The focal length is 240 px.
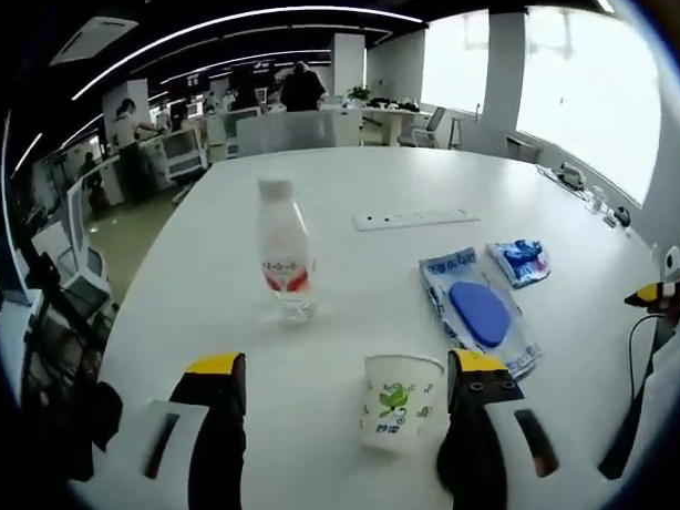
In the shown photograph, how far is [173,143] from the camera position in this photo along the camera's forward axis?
171.0 centimetres

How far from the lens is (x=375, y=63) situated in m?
4.657

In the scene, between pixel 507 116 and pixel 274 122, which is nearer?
pixel 274 122

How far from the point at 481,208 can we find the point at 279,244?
51.8 cm

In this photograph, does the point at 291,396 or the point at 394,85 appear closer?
the point at 291,396

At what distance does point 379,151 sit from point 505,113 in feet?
8.036

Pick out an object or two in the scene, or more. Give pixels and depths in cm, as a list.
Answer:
- bottle (286, 252): 19.7 cm
- white table (351, 309): 28.5 cm
- paper cup (398, 399): 14.8 cm
- blue packets (480, 309): 25.9 cm

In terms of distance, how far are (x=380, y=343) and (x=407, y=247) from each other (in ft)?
0.609

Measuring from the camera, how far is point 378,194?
53.3 cm

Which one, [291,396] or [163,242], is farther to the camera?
[163,242]

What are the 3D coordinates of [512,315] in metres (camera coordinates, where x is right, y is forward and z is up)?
(0.233, 0.248, -0.084)

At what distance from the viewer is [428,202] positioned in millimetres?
510

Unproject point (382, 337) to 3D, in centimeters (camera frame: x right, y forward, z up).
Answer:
(4.8, 25.3, -9.4)

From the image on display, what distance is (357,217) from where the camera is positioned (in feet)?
1.481

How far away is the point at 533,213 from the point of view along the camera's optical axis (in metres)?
0.507

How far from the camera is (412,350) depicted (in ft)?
0.778

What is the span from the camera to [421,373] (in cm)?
16.1

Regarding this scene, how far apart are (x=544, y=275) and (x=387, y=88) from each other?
5865mm
